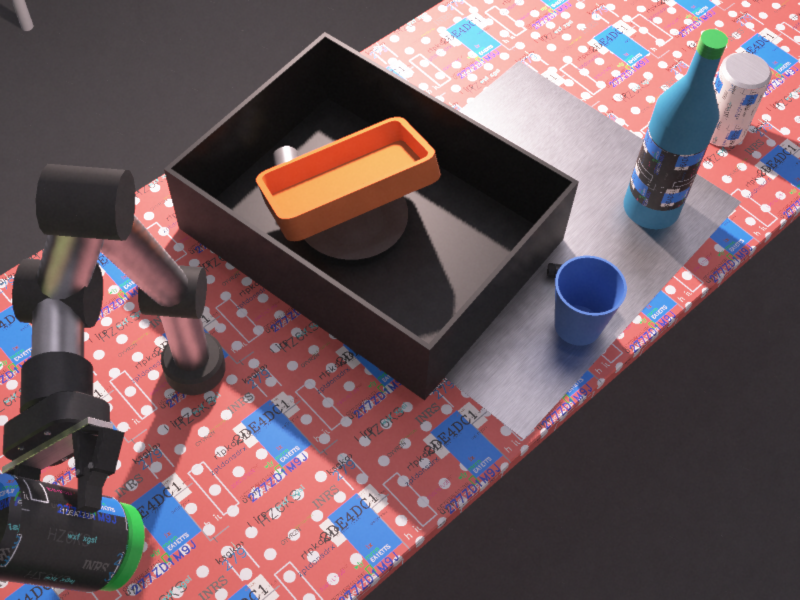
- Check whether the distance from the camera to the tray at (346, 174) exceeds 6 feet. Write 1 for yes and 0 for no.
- 0
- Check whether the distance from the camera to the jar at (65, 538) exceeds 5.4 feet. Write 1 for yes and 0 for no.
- 0
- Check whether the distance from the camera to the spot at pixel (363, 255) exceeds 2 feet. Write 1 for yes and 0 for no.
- 1
